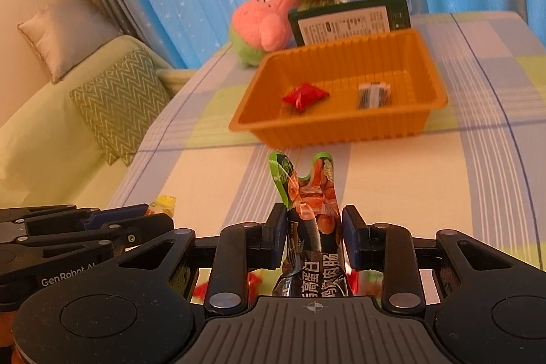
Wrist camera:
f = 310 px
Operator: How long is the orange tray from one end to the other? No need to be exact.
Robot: 0.27m
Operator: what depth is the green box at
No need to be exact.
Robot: 0.46m
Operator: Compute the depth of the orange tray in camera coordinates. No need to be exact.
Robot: 0.48m
